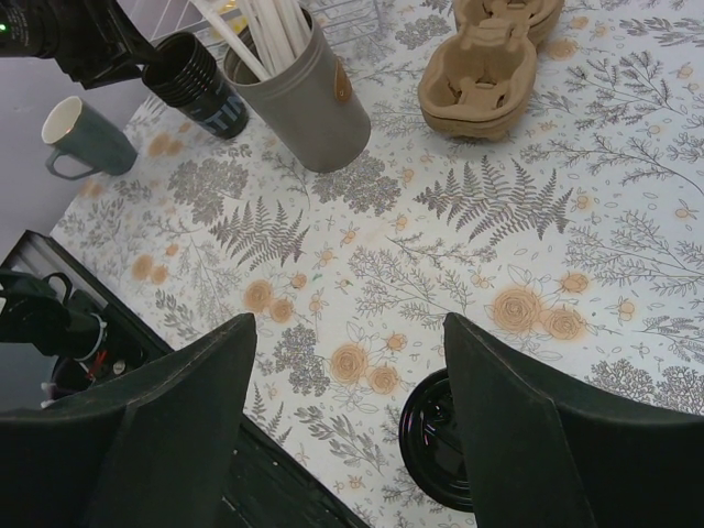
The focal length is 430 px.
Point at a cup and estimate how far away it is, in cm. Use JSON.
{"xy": [77, 131], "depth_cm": 62.2}
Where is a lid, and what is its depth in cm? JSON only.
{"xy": [429, 433], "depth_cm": 28.8}
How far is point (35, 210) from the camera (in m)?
0.75
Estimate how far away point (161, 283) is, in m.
0.59
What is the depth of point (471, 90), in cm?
46.6
